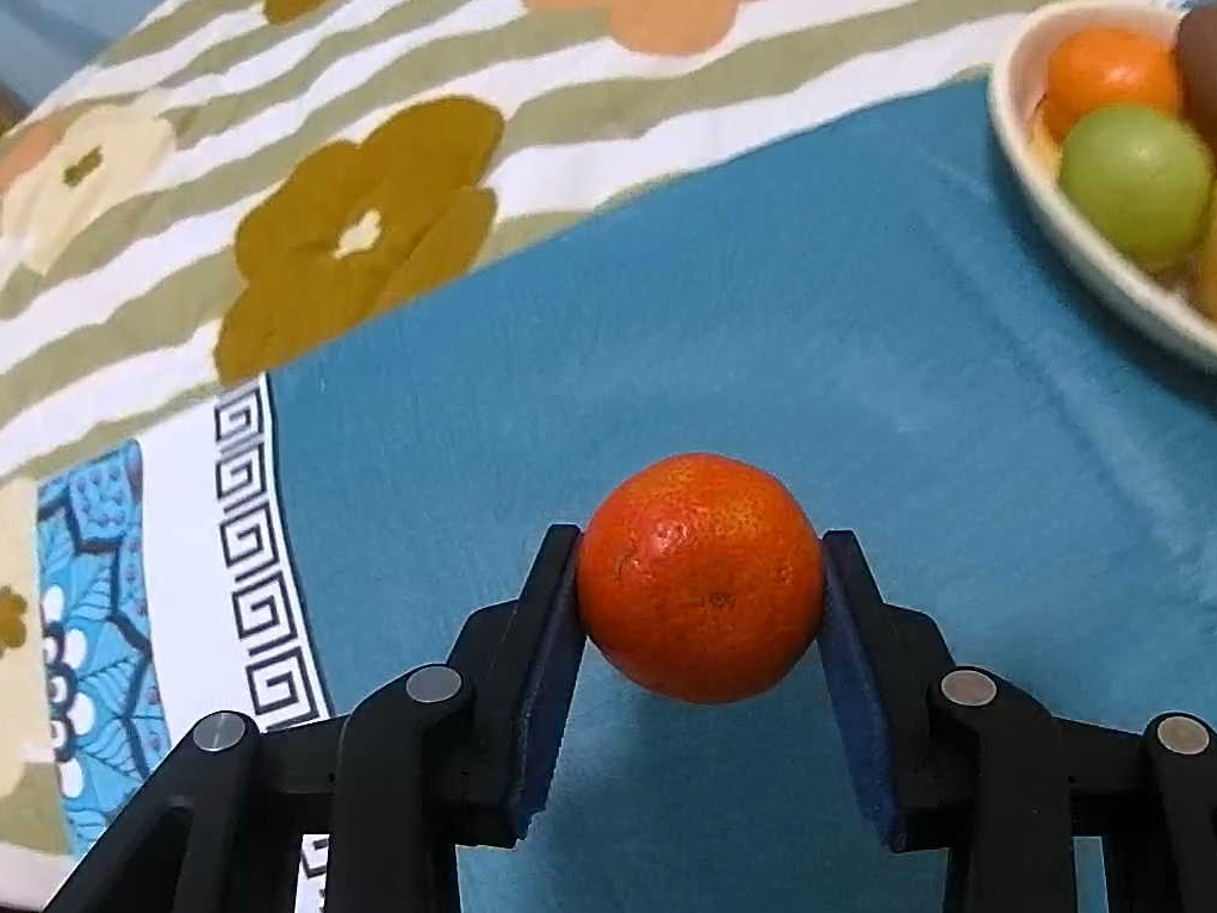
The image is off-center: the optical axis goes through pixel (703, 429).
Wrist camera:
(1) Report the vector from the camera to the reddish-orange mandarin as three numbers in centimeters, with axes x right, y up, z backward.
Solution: (0.0, -3.4, -9.1)
